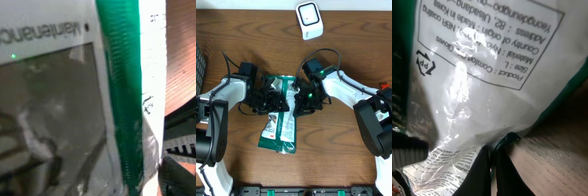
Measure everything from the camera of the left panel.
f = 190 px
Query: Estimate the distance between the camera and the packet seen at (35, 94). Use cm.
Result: 6.9
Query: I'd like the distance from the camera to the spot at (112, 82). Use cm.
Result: 8.1
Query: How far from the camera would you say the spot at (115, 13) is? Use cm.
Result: 7.3
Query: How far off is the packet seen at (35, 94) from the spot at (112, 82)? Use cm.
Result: 3.2
